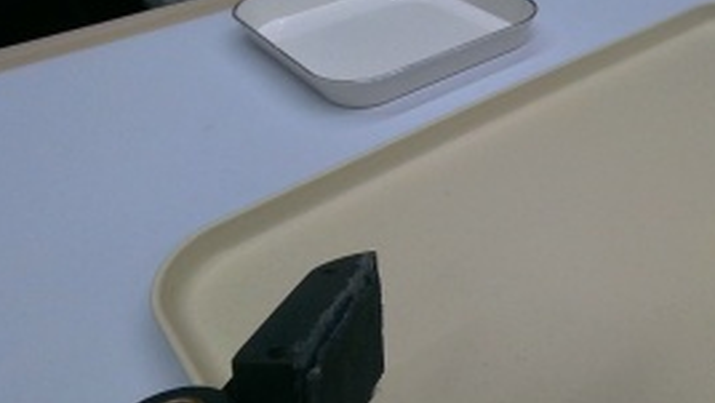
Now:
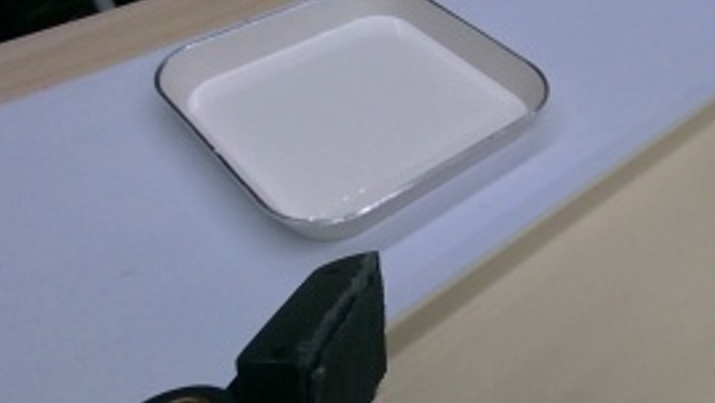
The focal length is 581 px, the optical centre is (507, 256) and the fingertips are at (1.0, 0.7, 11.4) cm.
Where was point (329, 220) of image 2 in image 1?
[360, 80]
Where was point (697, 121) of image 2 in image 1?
[660, 29]
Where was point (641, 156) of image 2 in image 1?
[608, 47]
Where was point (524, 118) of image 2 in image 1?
[510, 28]
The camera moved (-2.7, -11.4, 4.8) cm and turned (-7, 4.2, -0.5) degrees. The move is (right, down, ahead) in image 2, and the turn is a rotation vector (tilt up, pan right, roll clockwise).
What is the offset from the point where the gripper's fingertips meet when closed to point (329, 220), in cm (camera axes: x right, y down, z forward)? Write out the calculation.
Match in image 1: (360, 80)
Lens distortion: small
Corrected for the turn = (360, 80) rotated by (7, -4.2, 0.5) degrees = (308, -7)
Shift in y = -7 - 220 = -227 px
Pixels from centre = -7 - 256 = -263 px
Depth = (focal length · move down - pixels from centre · move ahead) / shift = (581 · (-11.4) - (-263) · 4.8) / (-227) = (-6623.4 - (-1262.4)) / (-227) = -5361 / (-227) = 23.6 cm
Right of the camera = (x - centre x) · depth / focal length = (329 - 507) · 23.6 / 581 = -7.2 cm
Down from the camera = (y - centre y) · depth / focal length = (220 - 256) · 23.6 / 581 = -1.5 cm
Offset = (right, down, depth) - fingertips = (-7.2, -1.5, 23.6) - (1.0, 0.7, 11.4) = (-8.2, -2.2, 12.2) cm
If I closed now, would that point be between the fingertips? no
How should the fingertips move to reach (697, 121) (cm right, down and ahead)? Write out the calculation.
Match in image 1: (660, 29)
Lens distortion: small
Corrected for the turn = (660, 29) rotated by (7, -4.2, 0.5) degrees = (625, -51)
Shift in y = -51 - 121 = -172 px
Pixels from centre = -51 - 256 = -307 px
Depth = (focal length · move down - pixels from centre · move ahead) / shift = (581 · (-11.4) - (-307) · 4.8) / (-172) = (-6623.4 - (-1473.6)) / (-172) = -5149.8 / (-172) = 29.9 cm
Right of the camera = (x - centre x) · depth / focal length = (697 - 507) · 29.9 / 581 = 9.8 cm
Down from the camera = (y - centre y) · depth / focal length = (121 - 256) · 29.9 / 581 = -6.9 cm
Offset = (right, down, depth) - fingertips = (9.8, -6.9, 29.9) - (1.0, 0.7, 11.4) = (8.8, -7.6, 18.5) cm
If I closed now, would that point be between the fingertips? no
